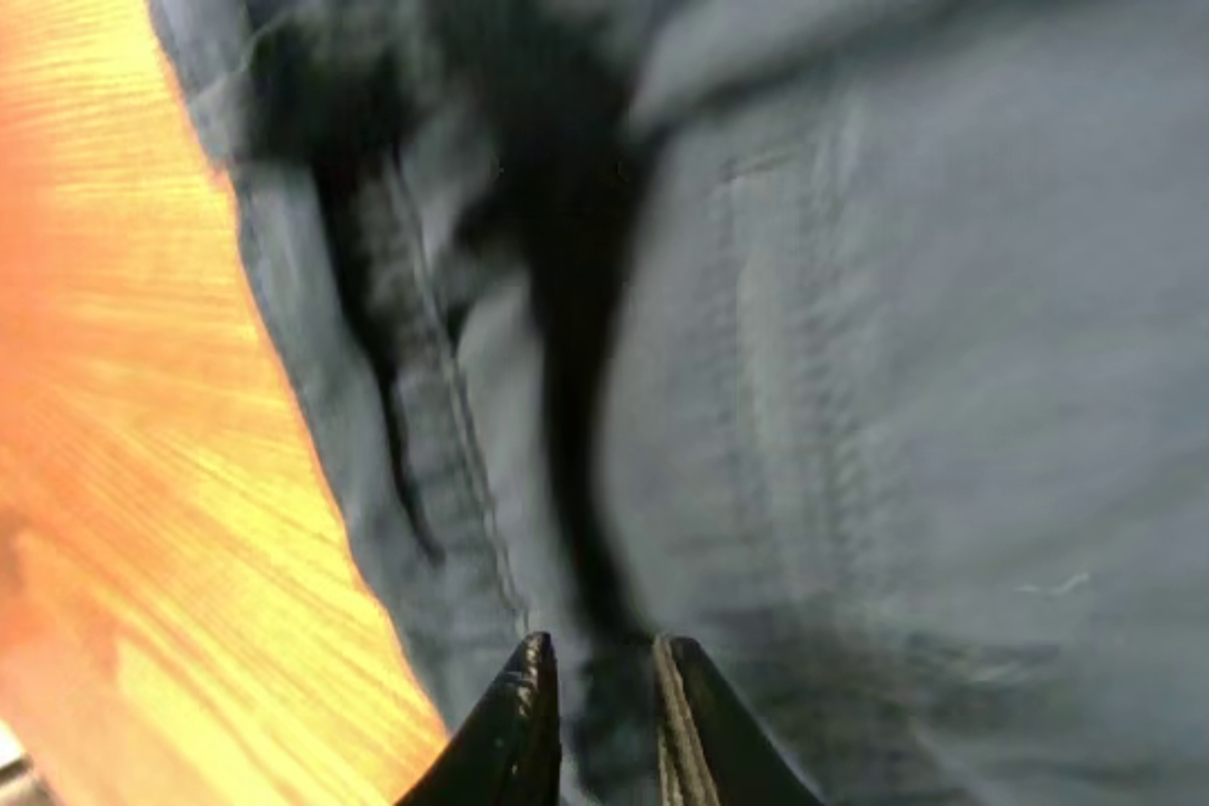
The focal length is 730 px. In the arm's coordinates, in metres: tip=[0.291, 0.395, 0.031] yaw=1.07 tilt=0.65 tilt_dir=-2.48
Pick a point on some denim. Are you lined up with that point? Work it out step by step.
Denim: pixel (934, 462)
Going straight down, the gripper lands at: (758, 563)
Error right in the image ≈ 0.027 m
Error up in the image ≈ 0.023 m
Image right, in the arm's axes = (cos(yaw), sin(yaw)) = (cos(1.07), sin(1.07)) = (0.480, 0.877)
Image up, in the arm's axes = (-sin(yaw), cos(yaw)) = (-0.877, 0.480)
Move = error right × image right + error up × image up = 0.027 × (0.480, 0.877) + 0.023 × (-0.877, 0.480) = (-0.007, 0.035) m
Goal = tip + move = (0.291, 0.395) + (-0.007, 0.035) = (0.284, 0.430) m
Length of the move = √((-0.007)² + 0.035²) = 0.036 m
Lined up (within 0.02 m)? 0.036 ≥ 0.02, so no
